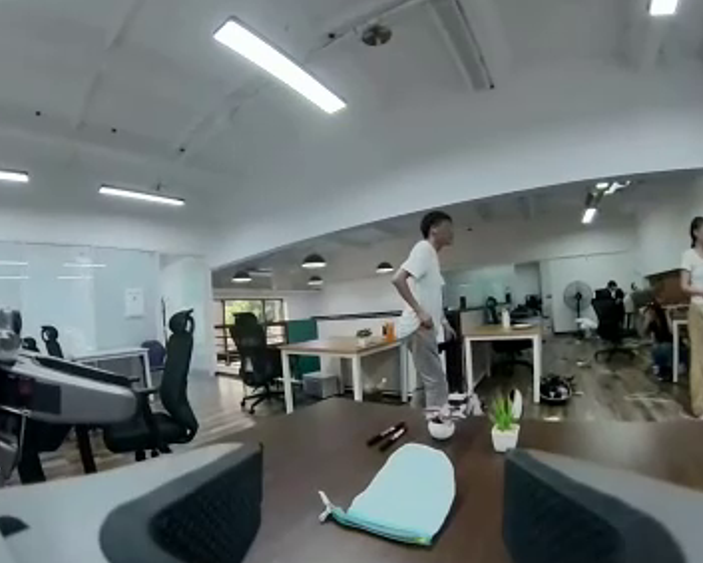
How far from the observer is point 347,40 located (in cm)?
243.7

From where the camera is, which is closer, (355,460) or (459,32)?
(355,460)

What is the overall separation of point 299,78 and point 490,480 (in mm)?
2514

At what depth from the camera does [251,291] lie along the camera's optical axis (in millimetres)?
5941

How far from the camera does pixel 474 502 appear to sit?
381 millimetres

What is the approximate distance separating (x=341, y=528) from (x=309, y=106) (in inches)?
157.59

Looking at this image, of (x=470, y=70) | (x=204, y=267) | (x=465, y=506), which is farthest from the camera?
(x=204, y=267)

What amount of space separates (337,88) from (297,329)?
3.092 metres

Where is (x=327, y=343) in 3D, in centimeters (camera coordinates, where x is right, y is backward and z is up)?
(-25.0, -305.3, -63.5)

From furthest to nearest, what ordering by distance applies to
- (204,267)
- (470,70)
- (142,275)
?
(204,267), (142,275), (470,70)

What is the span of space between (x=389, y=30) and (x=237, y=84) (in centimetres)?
214.5

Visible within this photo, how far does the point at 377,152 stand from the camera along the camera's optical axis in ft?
11.546

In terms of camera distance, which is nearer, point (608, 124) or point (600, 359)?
point (608, 124)

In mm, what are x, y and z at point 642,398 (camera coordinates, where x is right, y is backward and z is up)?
(2668, -1921, -1050)

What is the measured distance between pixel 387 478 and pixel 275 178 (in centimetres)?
470.9

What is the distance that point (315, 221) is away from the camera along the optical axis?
159.58 inches

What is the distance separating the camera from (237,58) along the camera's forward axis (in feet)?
8.687

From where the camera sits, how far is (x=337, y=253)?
5.760 metres

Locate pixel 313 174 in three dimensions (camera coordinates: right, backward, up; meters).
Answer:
(-0.536, -4.110, 1.503)

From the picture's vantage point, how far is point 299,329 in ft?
13.685

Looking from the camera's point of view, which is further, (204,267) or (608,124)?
(204,267)

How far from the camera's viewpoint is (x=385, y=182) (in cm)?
344.2

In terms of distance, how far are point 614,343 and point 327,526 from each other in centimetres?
540.1
